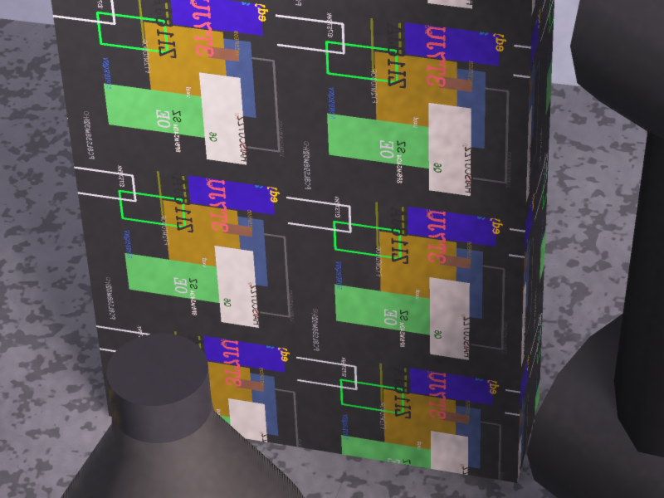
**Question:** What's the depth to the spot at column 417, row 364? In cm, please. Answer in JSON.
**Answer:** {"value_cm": 103.8}

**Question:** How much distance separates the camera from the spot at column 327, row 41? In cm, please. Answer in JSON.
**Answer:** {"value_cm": 92.9}

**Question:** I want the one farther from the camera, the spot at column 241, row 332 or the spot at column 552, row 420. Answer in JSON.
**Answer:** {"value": "spot at column 241, row 332"}

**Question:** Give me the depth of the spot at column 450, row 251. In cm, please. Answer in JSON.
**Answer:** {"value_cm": 98.8}

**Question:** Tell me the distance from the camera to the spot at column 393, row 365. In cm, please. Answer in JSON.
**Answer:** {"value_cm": 104.2}

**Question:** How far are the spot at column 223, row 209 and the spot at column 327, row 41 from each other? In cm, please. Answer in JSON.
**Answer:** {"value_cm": 10.8}

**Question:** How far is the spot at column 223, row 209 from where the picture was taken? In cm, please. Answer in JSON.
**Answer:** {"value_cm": 100.4}

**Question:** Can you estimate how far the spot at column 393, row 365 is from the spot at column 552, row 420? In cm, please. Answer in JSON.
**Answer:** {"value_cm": 17.8}

